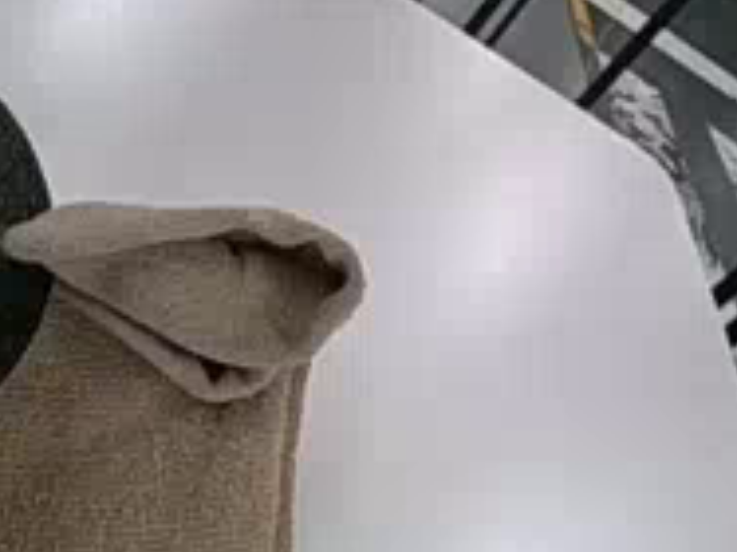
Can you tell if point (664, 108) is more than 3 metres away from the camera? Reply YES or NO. YES
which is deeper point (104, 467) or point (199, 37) point (199, 37)
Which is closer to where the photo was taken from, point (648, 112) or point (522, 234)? point (522, 234)
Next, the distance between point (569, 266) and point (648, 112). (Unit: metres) 3.721
